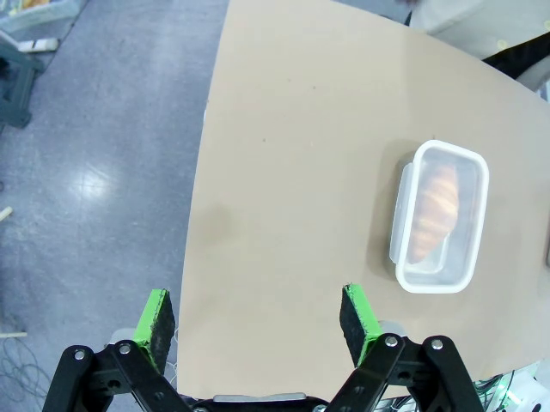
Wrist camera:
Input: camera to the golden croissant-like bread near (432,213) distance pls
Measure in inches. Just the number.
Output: 16.0
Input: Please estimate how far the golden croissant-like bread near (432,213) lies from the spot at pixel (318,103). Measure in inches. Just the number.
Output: 8.8
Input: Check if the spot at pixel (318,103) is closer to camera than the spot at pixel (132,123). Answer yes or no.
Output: yes
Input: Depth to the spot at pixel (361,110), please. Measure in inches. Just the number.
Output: 15.2
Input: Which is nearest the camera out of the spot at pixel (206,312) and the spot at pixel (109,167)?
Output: spot at pixel (206,312)
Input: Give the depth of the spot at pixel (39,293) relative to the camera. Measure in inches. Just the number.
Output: 46.2
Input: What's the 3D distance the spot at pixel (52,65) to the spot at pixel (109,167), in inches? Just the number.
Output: 24.4
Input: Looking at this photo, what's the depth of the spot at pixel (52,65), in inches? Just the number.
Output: 43.4
